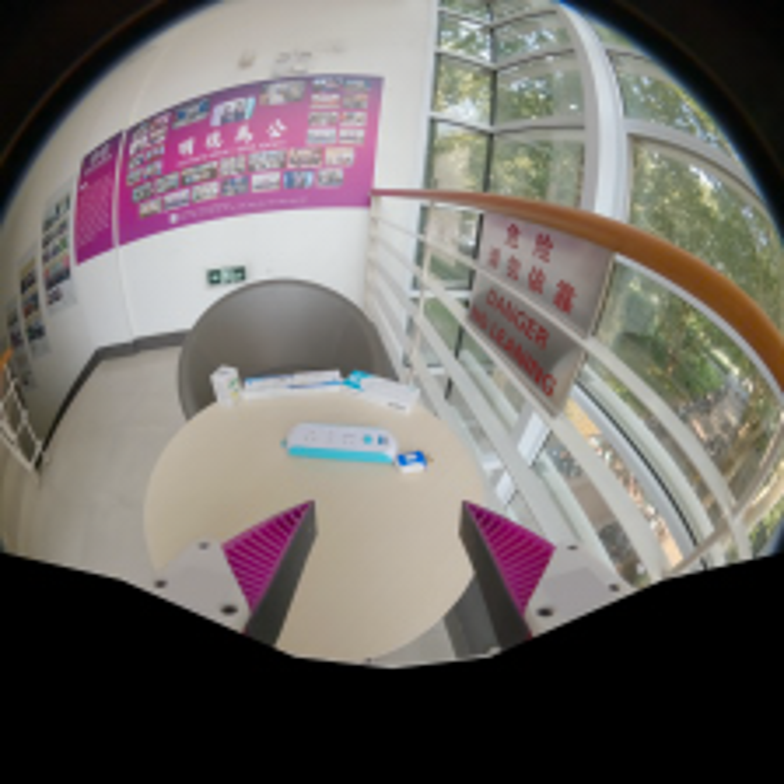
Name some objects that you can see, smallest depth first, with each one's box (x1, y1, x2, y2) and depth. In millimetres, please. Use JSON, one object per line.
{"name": "blue and white eraser", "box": [396, 452, 427, 472], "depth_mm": 505}
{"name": "white toothpaste box", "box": [210, 368, 242, 406], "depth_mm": 558}
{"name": "white toothpaste box", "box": [343, 371, 420, 413], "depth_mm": 648}
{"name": "white toothpaste box", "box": [242, 371, 343, 399], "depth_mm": 657}
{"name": "gray chair", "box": [178, 280, 396, 416], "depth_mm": 1165}
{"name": "green exit sign", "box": [206, 266, 245, 287], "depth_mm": 2038}

